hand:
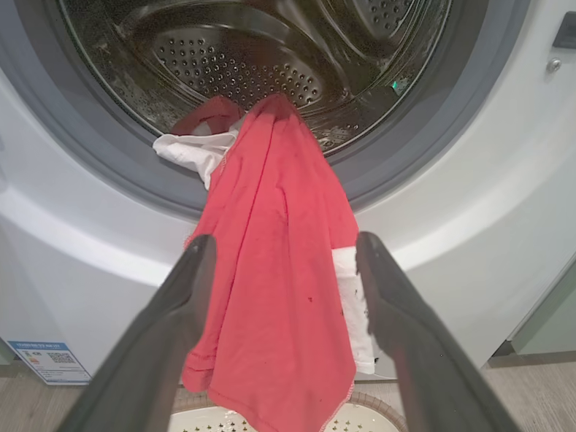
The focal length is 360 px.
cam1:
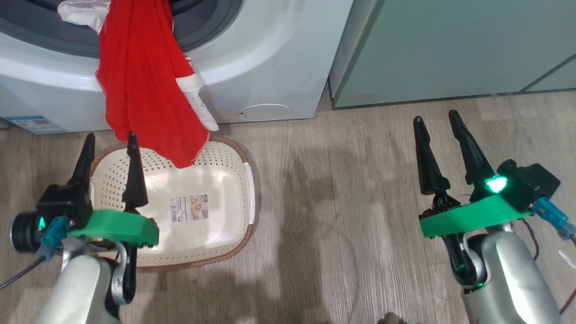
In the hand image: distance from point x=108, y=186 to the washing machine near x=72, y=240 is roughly 0.066 m
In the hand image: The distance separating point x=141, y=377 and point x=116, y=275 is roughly 0.293 m.
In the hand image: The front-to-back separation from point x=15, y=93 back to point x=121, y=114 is 0.077 m.
